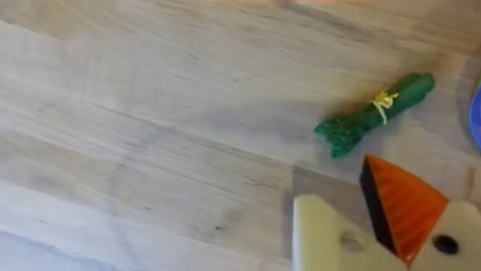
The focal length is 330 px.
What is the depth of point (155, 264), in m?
0.309
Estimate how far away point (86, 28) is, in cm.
32.7
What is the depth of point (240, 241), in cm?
30.7
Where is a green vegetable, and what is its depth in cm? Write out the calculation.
Location: (375, 114)
Endpoints: (327, 142), (430, 73)
Apparent size = √((430 − 327)² + (142 − 73)²) = 124 px
Physical size ≈ 11.0 cm
Distance from the camera = focal length × physical size / apparent size = 330 × 11.0 / 124 = 29.3 cm
